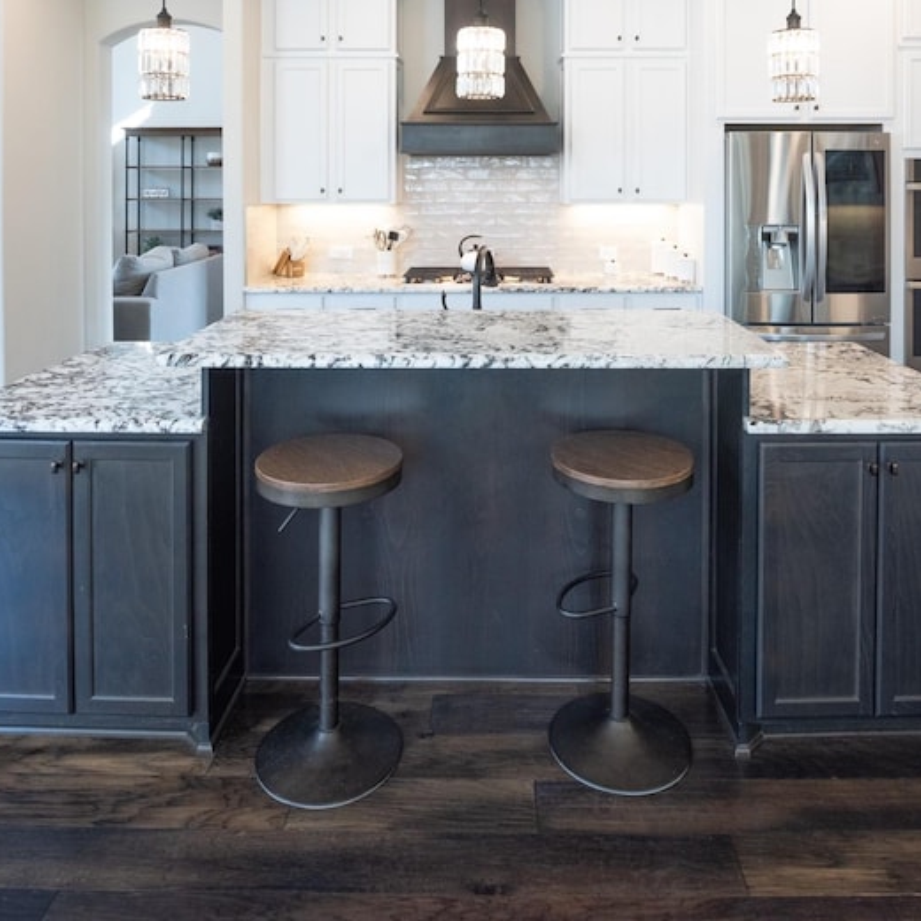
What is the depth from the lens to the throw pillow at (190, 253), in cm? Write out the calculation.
Edge pixels: (174, 259), (209, 247)
Actual span parallel to the image plane ≈ 31.5 cm
Span in the image = √((209 - 174)² + (259 - 247)²) = 37 px
Focal length ≈ 960 px
Depth = focal length × actual span / span in the image = 960 × 31.5 / 37 = 817.3 cm
